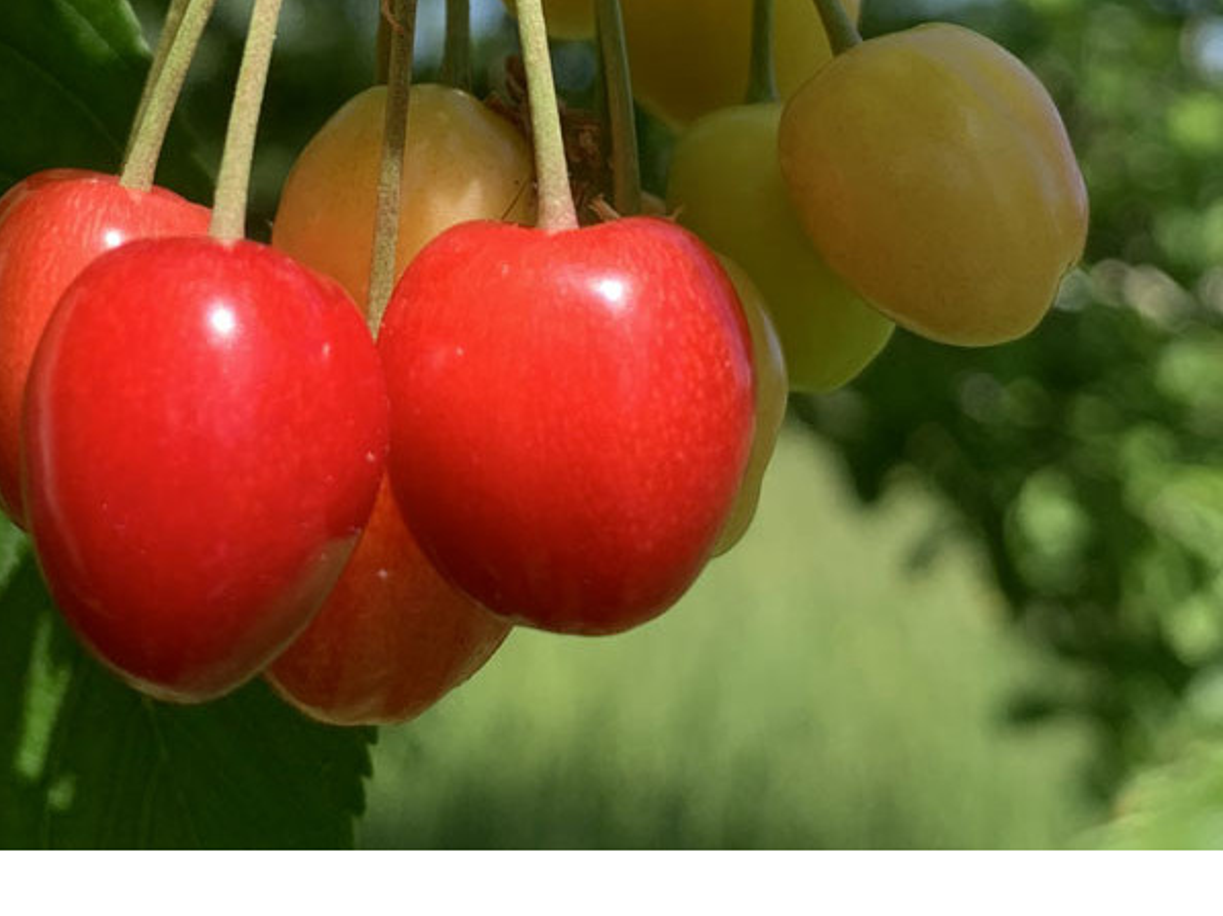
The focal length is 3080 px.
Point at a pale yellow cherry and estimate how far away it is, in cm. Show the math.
Location: (939, 183)
Endpoints: (840, 56), (1041, 318)
Span in the image = √((1041 - 840)² + (318 - 56)²) = 330 px
Actual span ≈ 2.0 cm
Depth = focal length × actual span / span in the image = 3080 × 2.0 / 330 = 18.7 cm
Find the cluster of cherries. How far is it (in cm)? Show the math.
Location: (498, 318)
Endpoints: (39, 548), (1015, 64)
Span in the image = √((1015 - 39)² + (548 - 64)²) = 1089 px
Actual span ≈ 6.0 cm
Depth = focal length × actual span / span in the image = 3080 × 6.0 / 1089 = 17.0 cm
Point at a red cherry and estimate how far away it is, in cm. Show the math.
Location: (199, 455)
Endpoints: (171, 697), (224, 242)
Span in the image = √((224 - 171)² + (697 - 242)²) = 458 px
Actual span ≈ 2.4 cm
Depth = focal length × actual span / span in the image = 3080 × 2.4 / 458 = 16.1 cm
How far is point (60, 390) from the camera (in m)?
0.163
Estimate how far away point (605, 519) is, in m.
0.166
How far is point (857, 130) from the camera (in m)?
0.188
